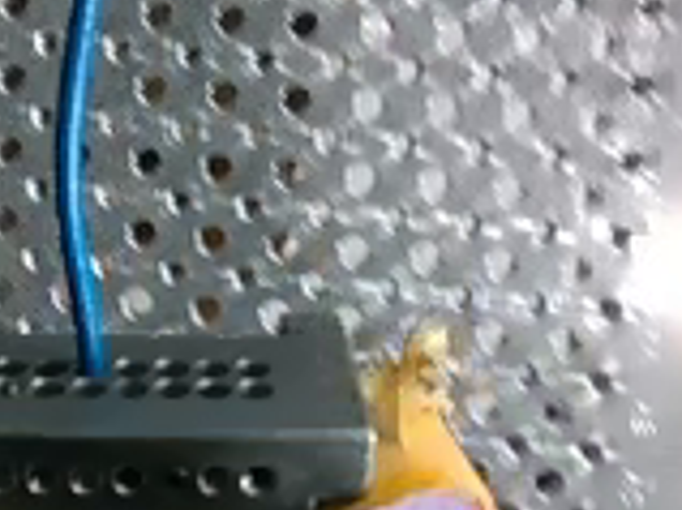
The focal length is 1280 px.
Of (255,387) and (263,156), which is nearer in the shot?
(255,387)

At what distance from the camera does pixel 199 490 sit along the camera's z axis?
116 mm

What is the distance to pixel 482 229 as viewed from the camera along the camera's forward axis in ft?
1.204

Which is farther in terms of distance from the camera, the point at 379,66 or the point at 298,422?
the point at 379,66

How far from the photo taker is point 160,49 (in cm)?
35.6

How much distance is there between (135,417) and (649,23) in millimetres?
278

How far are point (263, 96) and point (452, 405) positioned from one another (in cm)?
10.2

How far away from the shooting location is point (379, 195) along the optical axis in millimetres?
364

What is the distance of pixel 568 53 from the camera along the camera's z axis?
363mm

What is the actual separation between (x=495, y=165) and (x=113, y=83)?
0.352 feet

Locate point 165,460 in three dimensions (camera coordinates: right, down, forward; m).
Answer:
(-0.016, 0.018, 0.114)

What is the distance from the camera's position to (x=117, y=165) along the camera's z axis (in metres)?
0.359

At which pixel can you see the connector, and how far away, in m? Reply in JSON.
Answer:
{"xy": [122, 439], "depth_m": 0.112}

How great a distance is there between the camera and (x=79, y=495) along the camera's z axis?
0.377 ft

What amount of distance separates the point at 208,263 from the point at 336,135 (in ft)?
0.166

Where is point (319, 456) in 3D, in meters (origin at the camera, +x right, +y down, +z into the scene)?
(-0.002, 0.018, 0.116)

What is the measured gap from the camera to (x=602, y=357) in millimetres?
373
